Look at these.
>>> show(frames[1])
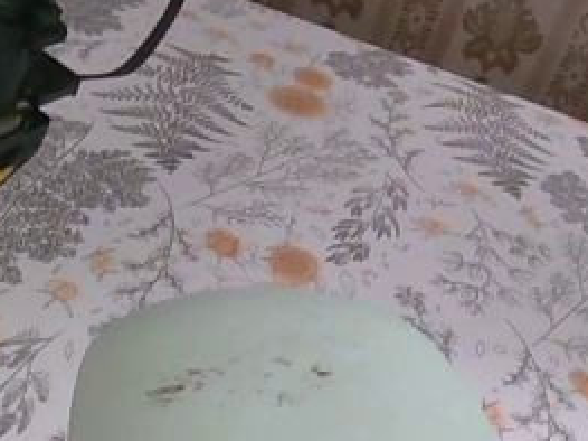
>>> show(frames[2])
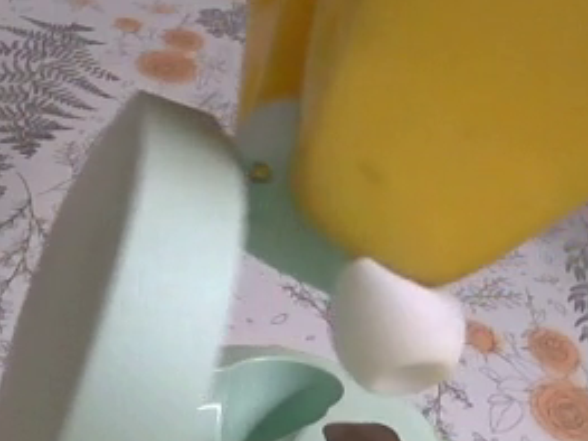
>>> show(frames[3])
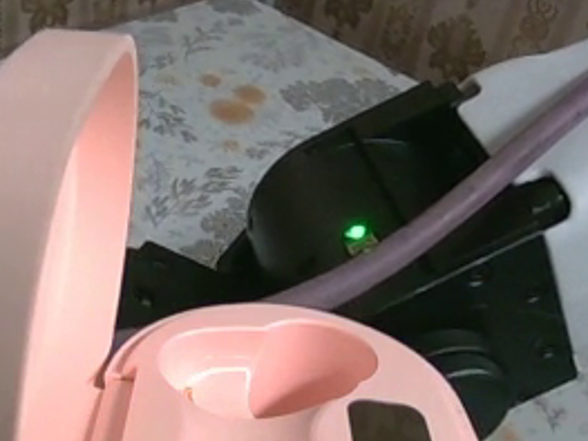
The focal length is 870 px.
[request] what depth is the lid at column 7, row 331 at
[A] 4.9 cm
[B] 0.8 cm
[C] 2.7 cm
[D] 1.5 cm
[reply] A
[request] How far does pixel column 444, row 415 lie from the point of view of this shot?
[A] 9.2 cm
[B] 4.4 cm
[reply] A
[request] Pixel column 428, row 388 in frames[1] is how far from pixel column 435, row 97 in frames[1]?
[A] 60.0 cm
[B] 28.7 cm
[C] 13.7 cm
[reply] A
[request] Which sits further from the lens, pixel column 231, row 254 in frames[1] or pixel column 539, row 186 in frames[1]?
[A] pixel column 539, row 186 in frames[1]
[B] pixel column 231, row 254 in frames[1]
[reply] A
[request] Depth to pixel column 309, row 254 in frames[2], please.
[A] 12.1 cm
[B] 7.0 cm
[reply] B
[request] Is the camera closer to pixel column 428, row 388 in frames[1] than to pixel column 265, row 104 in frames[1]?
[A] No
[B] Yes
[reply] B
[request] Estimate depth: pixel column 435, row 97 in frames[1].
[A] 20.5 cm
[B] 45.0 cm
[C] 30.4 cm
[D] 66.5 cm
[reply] D
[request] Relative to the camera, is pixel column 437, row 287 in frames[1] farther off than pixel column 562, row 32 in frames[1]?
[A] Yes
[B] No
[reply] B
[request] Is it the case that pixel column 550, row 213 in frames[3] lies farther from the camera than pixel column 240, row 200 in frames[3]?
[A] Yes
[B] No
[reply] B
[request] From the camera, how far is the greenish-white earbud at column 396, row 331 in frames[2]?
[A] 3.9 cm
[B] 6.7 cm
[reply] B
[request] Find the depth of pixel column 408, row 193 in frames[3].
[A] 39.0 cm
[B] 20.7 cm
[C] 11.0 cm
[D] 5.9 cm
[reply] B
